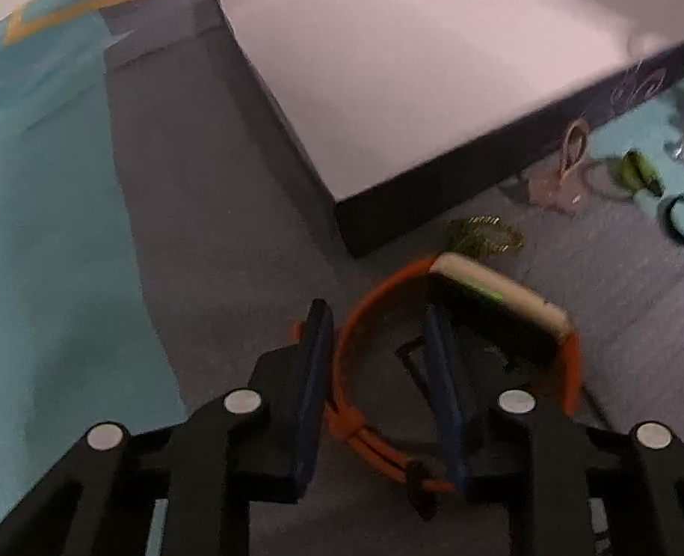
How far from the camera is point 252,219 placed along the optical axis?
6.49 inches

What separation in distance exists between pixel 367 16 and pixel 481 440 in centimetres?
20.9

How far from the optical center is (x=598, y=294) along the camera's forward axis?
0.432 feet

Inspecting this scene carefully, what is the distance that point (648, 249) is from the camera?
13.4 centimetres

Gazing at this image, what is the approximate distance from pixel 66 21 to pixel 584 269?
0.34 m

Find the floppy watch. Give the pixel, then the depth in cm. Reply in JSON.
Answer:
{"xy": [491, 308], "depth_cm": 11.5}

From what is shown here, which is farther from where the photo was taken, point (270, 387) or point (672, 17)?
point (672, 17)

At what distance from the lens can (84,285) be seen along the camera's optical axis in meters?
0.16

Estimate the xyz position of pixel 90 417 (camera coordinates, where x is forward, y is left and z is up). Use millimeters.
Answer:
(140, 88, -52)

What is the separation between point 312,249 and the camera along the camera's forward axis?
0.16m

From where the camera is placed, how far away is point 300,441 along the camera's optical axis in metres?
0.08

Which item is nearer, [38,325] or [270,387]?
[270,387]

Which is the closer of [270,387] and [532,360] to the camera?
[270,387]

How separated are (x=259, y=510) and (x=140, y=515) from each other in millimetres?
59

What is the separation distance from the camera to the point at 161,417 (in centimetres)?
13.8

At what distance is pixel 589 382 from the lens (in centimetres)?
12.1

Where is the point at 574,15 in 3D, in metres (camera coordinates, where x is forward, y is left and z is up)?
(0.188, -0.121, 0.133)

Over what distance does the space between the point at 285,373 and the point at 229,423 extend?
0.02 meters
